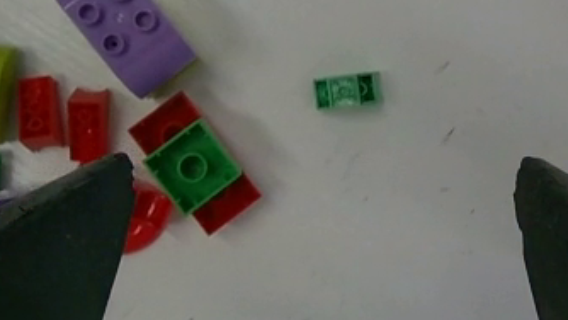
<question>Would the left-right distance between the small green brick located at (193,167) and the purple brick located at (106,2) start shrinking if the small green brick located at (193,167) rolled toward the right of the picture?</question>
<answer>no</answer>
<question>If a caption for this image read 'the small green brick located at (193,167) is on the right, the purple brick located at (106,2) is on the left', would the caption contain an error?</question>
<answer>no</answer>
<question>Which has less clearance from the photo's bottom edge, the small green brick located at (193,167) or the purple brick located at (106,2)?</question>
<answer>the small green brick</answer>
